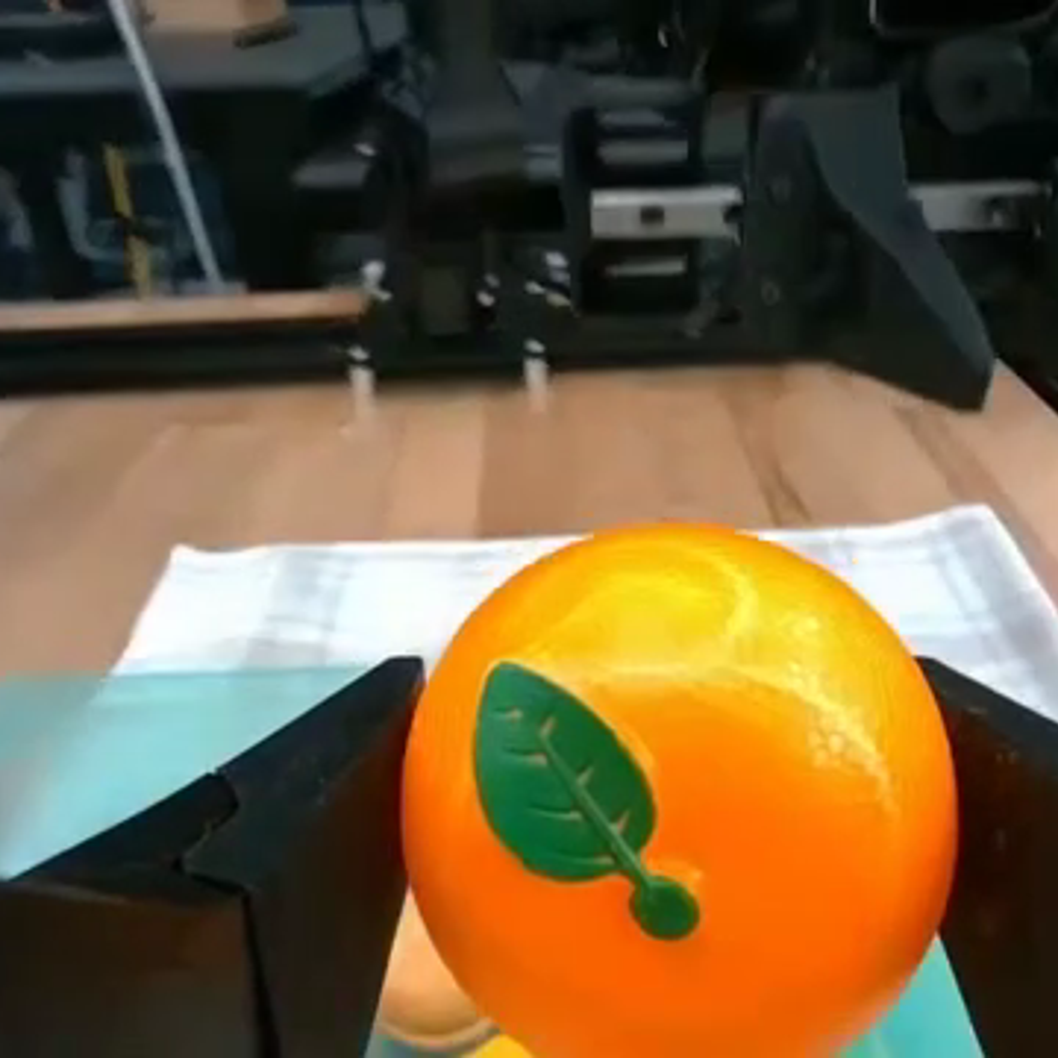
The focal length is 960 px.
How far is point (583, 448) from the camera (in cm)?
51.7
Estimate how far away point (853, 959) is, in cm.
7.4
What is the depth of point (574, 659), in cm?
7.8
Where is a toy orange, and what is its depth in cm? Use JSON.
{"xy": [680, 789], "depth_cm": 7.3}
